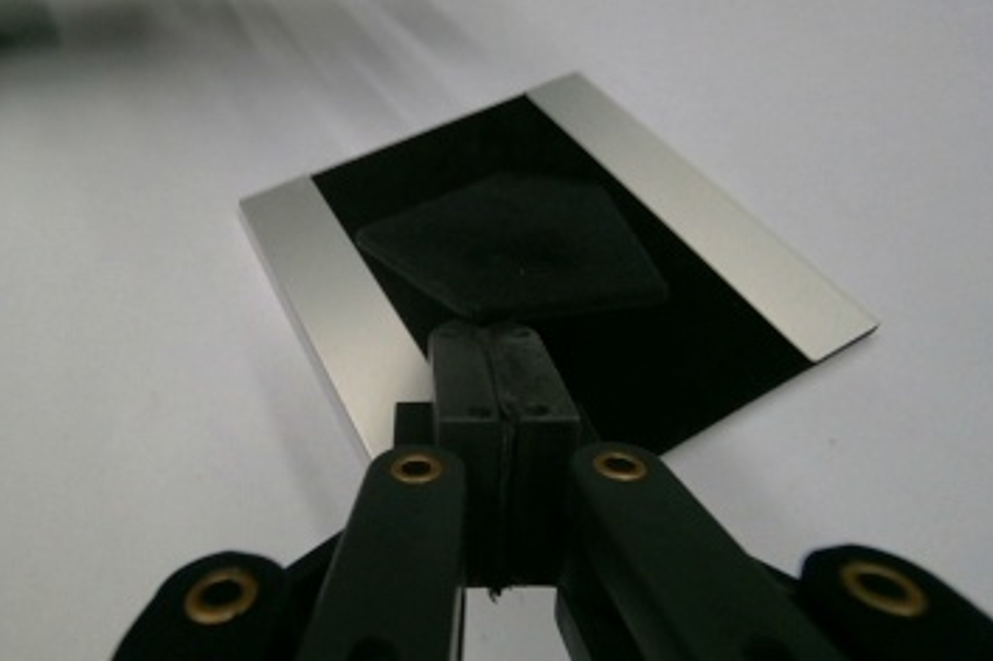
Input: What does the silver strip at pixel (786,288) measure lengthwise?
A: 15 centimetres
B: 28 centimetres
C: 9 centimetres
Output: A: 15 centimetres
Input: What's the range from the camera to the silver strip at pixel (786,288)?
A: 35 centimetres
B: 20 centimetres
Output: B: 20 centimetres
